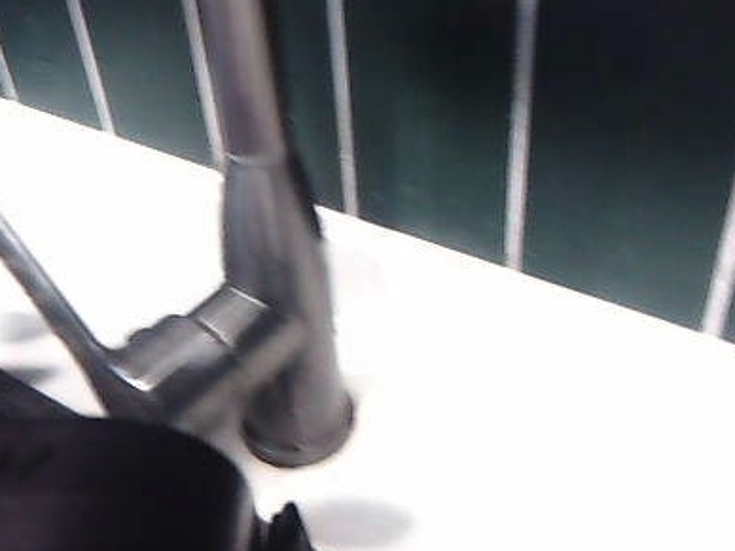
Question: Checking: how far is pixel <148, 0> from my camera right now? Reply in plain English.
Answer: Pixel <148, 0> sits about 369 millimeters away.

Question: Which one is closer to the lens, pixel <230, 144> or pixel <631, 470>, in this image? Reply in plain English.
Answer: Pixel <230, 144> is nearer the lens.

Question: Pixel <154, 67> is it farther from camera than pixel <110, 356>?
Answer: Yes

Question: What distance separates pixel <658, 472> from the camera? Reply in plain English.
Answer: Somewhere near 351 millimeters.

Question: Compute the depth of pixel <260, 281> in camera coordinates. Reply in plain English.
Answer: The depth is 301 millimeters.

